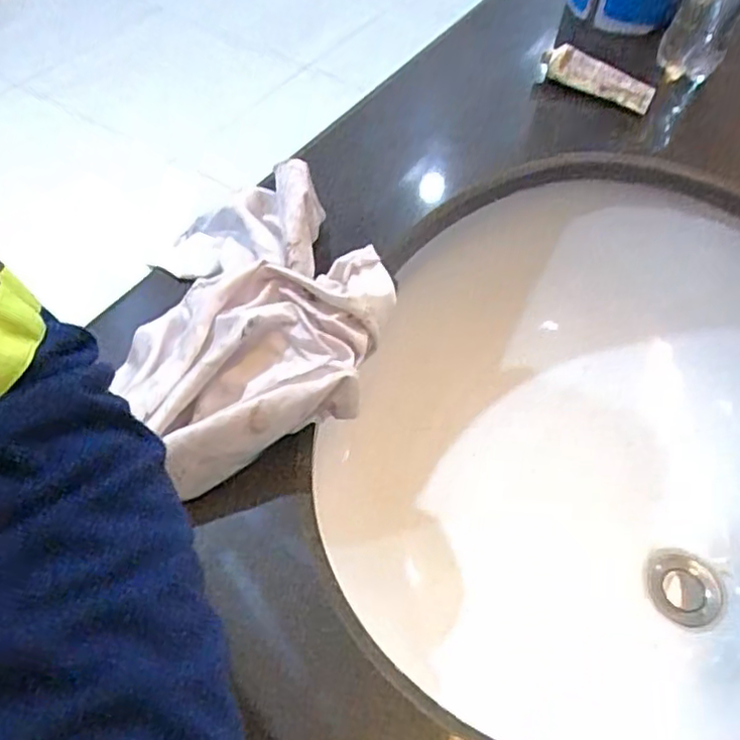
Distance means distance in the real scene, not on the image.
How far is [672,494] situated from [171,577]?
1.564 ft

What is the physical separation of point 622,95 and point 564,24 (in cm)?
18.3

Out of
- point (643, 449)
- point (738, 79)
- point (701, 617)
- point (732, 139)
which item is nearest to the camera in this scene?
point (701, 617)

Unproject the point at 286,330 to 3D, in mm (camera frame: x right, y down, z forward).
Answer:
(-45, -21, 348)

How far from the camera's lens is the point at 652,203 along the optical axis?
544mm

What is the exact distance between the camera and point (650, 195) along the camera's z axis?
1.773 feet

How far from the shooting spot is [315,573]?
310mm

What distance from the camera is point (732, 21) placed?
545 millimetres

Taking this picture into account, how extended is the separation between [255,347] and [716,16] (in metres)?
0.482

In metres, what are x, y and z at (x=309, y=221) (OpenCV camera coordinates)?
(-0.038, -0.092, 0.402)

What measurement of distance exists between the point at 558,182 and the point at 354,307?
0.885ft

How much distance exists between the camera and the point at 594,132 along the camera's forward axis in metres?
0.594

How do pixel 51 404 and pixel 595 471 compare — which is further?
pixel 595 471

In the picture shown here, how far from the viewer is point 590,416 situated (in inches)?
22.36

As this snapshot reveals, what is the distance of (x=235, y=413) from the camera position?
1.013 ft

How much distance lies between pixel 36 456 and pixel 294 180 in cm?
27.2

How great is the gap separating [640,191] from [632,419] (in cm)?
19.2

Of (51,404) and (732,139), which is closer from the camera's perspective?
(51,404)

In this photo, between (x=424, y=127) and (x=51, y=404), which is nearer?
(x=51, y=404)

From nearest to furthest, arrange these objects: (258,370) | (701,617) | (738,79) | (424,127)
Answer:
(258,370), (701,617), (738,79), (424,127)

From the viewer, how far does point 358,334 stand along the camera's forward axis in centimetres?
34.6

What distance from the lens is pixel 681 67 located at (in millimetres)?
588

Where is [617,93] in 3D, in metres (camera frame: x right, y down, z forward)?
(0.211, -0.236, 0.554)
